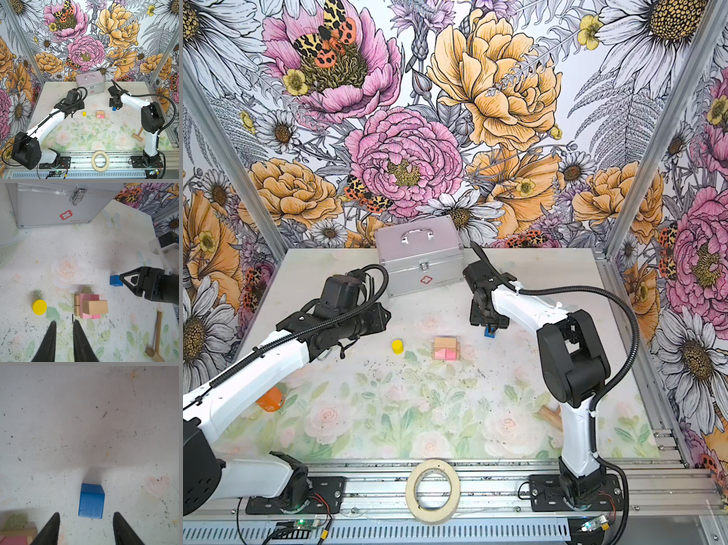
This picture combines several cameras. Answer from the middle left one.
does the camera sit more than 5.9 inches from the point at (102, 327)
Yes

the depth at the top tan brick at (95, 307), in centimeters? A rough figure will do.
~26 centimeters

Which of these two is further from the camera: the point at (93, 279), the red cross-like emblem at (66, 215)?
The point at (93, 279)

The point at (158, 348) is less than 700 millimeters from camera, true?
Yes

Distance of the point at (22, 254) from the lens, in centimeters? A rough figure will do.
~22 centimeters

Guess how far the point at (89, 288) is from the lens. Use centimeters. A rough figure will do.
~33 centimeters

